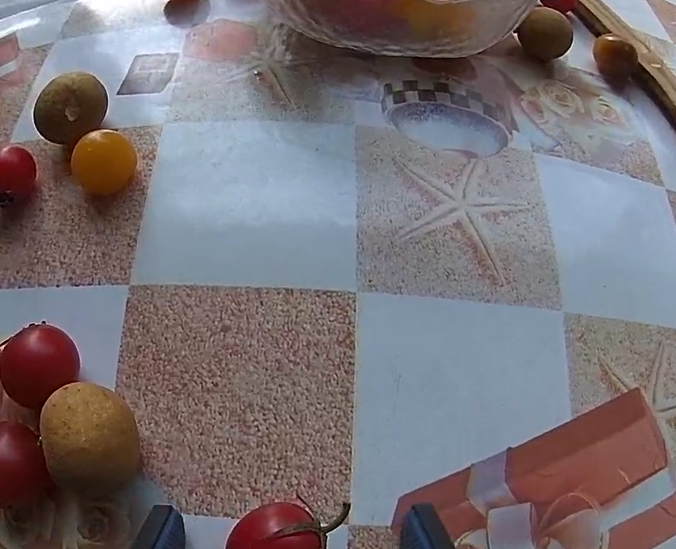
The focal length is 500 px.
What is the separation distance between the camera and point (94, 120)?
6.03 inches

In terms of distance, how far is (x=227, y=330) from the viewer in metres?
0.14

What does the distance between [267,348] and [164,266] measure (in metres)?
0.04

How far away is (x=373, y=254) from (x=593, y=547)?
4.35 inches

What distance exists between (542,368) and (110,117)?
0.17m

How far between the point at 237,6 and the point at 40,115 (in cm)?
10.3

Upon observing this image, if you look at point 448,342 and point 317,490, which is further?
point 448,342

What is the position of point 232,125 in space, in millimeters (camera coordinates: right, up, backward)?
(-35, 54, -167)

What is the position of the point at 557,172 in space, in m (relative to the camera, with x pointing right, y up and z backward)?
(0.082, 0.042, -0.172)

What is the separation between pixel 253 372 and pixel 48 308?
68 mm

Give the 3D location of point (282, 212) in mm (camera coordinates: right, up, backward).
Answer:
(-17, 19, -152)

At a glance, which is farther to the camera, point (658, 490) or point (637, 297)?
point (637, 297)

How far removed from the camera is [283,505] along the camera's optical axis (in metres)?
0.10

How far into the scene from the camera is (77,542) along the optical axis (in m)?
0.10

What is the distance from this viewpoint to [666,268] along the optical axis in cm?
16.1

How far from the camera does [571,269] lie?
154 millimetres

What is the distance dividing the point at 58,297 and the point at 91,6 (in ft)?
0.53

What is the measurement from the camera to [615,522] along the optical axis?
12.0 cm

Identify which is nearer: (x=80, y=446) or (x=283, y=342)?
(x=80, y=446)

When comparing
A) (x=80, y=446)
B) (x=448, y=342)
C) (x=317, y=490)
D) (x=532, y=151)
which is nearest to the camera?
(x=80, y=446)

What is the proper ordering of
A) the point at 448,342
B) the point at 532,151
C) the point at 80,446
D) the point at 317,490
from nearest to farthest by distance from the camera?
the point at 80,446 < the point at 317,490 < the point at 448,342 < the point at 532,151

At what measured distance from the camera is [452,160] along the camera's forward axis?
0.17 meters

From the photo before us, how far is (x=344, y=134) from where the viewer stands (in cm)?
16.8
